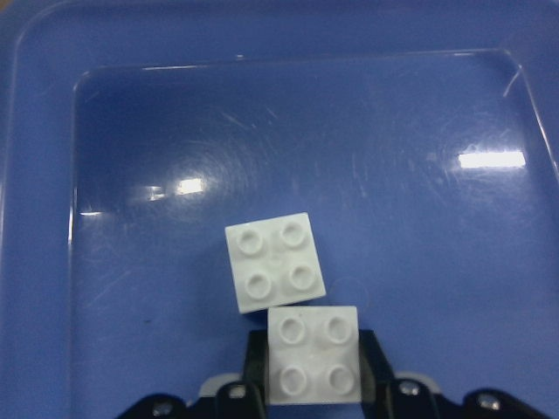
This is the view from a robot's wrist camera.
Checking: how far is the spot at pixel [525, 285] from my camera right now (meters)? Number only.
0.174
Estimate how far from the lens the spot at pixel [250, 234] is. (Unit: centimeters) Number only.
15.1
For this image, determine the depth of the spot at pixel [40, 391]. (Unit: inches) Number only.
5.5
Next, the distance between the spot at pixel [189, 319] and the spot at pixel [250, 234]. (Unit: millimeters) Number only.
42
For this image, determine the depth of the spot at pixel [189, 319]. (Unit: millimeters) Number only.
159
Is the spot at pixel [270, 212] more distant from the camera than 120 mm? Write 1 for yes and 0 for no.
1
